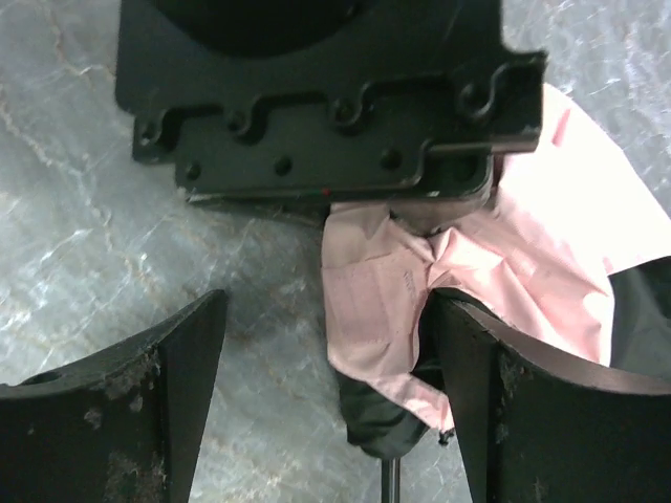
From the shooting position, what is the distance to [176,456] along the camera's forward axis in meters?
0.10

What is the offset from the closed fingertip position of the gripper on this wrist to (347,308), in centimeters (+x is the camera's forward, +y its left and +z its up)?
(-0.5, -0.7, -0.2)

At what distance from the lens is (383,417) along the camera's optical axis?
0.494 ft

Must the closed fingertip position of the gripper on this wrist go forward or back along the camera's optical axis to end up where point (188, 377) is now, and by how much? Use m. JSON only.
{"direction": "back", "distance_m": 0.038}

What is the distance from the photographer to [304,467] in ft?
0.56

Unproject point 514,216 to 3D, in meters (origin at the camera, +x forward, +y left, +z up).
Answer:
(0.135, -0.060, 0.012)

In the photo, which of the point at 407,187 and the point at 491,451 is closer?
the point at 407,187

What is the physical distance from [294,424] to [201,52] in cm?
14.2

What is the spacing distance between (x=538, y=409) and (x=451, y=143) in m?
0.05

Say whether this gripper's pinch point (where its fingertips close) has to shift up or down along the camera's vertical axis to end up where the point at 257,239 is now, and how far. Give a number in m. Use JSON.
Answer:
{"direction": "up", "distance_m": 0.023}

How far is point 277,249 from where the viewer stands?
0.16m

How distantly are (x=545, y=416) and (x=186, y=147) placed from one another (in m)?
0.09

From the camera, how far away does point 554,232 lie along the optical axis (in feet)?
0.45

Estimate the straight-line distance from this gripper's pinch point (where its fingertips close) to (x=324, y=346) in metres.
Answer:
0.03

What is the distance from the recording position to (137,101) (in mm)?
82

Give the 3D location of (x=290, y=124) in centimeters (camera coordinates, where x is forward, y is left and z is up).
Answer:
(7.5, 0.8, 2.4)

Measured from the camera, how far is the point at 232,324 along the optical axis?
0.515 ft

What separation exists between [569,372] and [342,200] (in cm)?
5.4

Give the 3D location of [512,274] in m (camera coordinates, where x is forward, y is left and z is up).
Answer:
(0.144, -0.063, -0.007)

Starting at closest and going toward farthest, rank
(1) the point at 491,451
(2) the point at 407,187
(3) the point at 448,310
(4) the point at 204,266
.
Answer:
(2) the point at 407,187 → (1) the point at 491,451 → (3) the point at 448,310 → (4) the point at 204,266

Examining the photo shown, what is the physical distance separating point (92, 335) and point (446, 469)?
0.17 m

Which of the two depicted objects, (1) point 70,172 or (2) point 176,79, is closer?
(2) point 176,79

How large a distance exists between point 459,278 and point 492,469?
0.06m

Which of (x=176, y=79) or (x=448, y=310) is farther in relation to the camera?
(x=448, y=310)

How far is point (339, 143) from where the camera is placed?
2.84 inches

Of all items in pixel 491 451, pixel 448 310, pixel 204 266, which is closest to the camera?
pixel 491 451

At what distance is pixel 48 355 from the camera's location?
13.3 centimetres
